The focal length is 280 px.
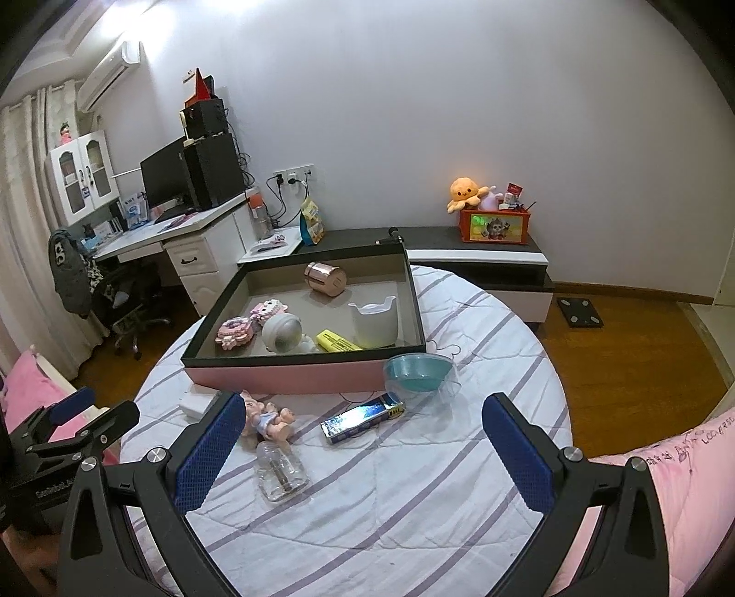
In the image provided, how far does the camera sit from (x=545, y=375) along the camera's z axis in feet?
0.860

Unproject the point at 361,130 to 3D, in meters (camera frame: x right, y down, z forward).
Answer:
(0.000, -0.901, 1.175)

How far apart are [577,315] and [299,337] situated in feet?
5.238

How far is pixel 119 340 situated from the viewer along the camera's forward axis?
61.61 inches

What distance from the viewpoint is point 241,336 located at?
1.163 ft

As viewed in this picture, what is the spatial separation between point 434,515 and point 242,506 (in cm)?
16.7

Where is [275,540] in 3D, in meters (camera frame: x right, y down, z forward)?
(-0.072, 0.187, 0.172)

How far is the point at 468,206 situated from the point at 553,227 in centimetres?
58.3

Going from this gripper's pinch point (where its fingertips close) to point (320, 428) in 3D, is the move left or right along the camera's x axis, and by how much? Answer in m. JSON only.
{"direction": "left", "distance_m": 0.042}

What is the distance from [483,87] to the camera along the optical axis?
0.907 metres

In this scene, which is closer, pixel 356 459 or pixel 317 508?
pixel 317 508

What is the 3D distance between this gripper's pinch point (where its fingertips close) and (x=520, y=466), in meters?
0.077

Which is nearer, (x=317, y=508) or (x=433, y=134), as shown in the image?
(x=317, y=508)

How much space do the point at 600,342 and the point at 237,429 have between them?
1.650 metres

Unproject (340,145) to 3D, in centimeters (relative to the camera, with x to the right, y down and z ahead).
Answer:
(-10.9, -85.4, 124.1)

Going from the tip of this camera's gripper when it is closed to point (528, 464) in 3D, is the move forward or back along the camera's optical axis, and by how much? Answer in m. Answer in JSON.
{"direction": "back", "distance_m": 0.062}

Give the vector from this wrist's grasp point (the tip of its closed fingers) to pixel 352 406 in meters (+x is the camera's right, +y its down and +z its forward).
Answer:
(-0.011, 0.057, 0.152)

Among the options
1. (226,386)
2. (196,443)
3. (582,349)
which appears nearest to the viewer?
(196,443)

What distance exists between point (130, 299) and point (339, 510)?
6.438 ft

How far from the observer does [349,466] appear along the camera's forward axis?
227mm

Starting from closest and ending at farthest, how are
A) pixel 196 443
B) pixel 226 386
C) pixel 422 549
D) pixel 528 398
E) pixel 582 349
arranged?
pixel 196 443 < pixel 422 549 < pixel 528 398 < pixel 226 386 < pixel 582 349

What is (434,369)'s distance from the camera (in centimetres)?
24.3

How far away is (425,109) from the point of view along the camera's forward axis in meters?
1.049

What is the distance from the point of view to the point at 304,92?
107.5 cm

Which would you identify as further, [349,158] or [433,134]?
[349,158]

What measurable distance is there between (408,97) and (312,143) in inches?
21.21

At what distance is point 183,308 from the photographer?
1.915 m
